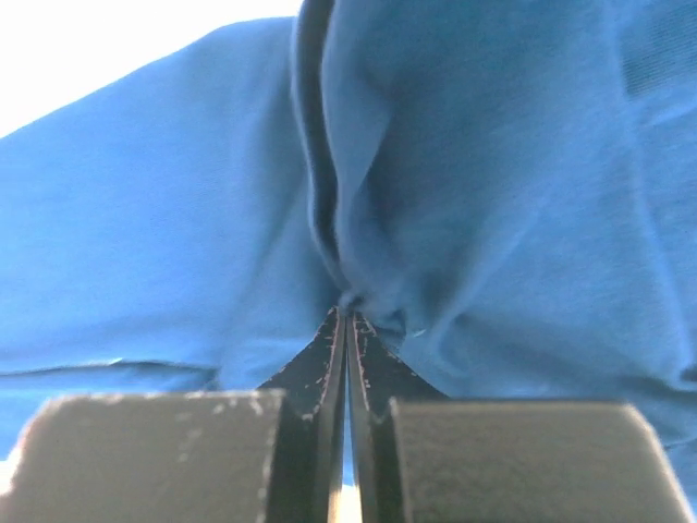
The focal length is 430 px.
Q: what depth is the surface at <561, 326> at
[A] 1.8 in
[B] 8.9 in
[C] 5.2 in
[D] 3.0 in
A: [C]
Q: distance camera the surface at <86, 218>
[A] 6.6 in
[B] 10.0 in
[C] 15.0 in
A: [A]
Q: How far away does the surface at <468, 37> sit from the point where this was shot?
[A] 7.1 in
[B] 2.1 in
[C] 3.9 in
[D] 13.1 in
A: [C]
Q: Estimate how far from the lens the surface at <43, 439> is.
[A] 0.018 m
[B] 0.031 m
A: [B]
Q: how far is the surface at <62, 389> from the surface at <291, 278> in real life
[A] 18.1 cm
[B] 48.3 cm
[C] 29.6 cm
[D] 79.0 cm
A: [A]
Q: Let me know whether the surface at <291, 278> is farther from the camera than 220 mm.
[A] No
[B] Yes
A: [A]
